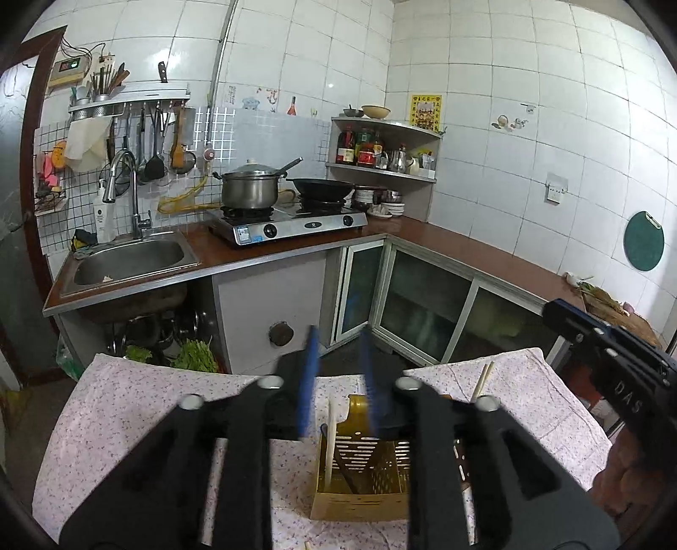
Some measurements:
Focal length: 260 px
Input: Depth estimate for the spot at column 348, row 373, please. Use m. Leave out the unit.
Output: 1.37
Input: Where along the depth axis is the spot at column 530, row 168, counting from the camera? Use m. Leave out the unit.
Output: 1.17
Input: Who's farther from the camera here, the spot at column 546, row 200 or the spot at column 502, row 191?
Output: spot at column 502, row 191
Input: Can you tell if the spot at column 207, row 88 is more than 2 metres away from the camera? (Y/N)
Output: N
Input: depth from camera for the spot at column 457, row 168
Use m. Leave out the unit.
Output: 1.53
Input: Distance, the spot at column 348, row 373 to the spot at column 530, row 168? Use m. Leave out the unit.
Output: 1.63
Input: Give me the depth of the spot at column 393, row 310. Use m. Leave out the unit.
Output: 1.51
